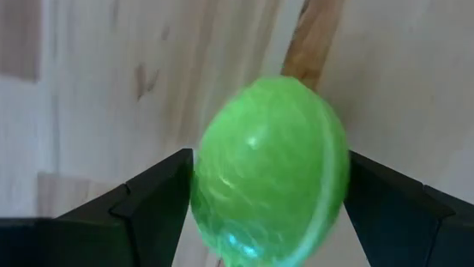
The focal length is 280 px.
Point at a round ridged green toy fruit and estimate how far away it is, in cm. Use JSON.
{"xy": [269, 185], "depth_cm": 7.8}
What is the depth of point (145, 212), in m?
0.063
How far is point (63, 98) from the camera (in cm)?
10.7
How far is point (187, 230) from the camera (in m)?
0.133
